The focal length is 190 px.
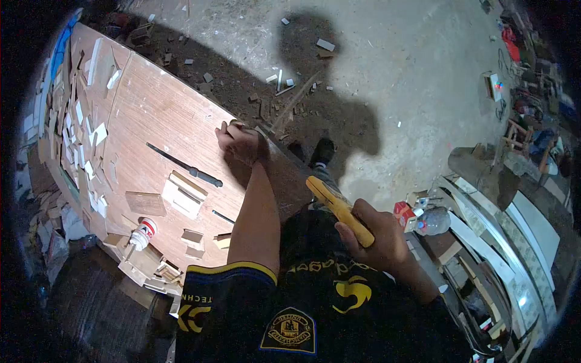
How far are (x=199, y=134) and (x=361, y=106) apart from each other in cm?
109.4

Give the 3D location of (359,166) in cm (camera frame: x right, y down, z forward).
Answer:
(45.1, -16.8, 138.4)

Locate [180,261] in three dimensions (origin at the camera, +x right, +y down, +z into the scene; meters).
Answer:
(-0.553, 0.339, 0.679)

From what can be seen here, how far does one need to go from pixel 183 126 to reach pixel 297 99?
83.5 cm

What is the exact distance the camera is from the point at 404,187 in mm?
1532

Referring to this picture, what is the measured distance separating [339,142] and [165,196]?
1120mm

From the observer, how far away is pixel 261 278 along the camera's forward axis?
0.764 ft

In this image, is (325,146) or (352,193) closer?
(325,146)

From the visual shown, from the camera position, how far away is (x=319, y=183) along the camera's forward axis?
289mm

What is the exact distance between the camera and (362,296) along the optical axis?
0.227m

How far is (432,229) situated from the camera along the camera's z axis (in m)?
1.453

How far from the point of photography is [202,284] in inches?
8.00

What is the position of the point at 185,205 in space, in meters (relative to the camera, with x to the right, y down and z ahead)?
(-0.363, 0.056, 0.504)

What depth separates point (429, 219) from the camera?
5.073ft

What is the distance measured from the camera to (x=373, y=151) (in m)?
1.326

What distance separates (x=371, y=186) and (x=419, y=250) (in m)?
0.970

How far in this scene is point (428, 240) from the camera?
1663mm

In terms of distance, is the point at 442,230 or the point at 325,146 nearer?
the point at 325,146

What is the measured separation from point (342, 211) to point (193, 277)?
233mm

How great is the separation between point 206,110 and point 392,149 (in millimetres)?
1339
